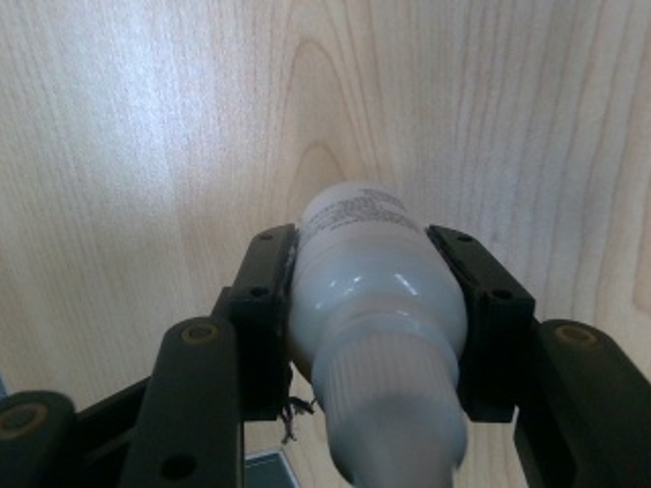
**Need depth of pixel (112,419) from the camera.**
6.5 cm

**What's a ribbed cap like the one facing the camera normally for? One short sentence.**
It closes the container and gives fingers some grip for twisting it.

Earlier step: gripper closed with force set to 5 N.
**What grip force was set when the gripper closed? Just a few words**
5 N

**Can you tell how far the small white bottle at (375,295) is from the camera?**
7.3 cm

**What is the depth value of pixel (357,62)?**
12.9 cm

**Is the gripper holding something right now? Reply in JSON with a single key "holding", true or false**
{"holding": true}

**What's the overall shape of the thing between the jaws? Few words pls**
roughly cylindrical, narrower at the cap

